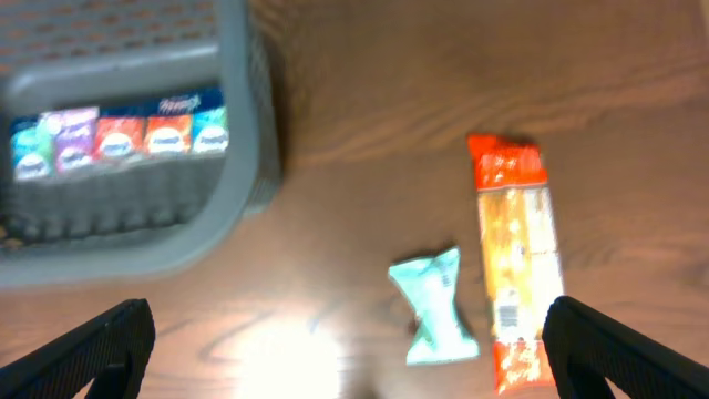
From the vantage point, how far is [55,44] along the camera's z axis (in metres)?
0.446

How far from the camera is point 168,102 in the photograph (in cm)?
39.7

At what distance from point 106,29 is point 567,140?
605 mm

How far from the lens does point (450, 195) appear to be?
1.530 ft

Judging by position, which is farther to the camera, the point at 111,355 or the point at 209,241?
the point at 209,241

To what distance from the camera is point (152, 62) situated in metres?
0.461

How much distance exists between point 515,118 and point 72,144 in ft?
1.764

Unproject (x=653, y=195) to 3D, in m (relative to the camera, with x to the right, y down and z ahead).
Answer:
(0.385, -0.003, 0.453)

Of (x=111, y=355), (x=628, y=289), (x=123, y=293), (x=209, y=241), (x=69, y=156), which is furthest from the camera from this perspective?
(x=123, y=293)

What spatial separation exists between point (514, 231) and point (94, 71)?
1.869ft

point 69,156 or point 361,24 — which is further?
point 361,24

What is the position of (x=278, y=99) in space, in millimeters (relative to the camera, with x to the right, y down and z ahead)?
(-98, -134, 487)

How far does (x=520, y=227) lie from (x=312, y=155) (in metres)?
0.273

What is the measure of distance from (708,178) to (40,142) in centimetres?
81.0

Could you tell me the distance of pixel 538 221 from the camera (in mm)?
424

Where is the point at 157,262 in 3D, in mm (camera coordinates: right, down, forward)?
(-107, 36, 198)

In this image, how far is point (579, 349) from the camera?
8.0cm

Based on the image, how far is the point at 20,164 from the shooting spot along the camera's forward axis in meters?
0.407

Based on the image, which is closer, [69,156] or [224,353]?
[69,156]

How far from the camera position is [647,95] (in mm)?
464

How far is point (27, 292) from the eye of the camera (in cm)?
48.3

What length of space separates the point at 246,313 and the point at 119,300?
17.4 cm

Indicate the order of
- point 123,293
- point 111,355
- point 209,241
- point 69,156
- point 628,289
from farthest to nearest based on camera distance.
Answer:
point 123,293 → point 628,289 → point 69,156 → point 209,241 → point 111,355
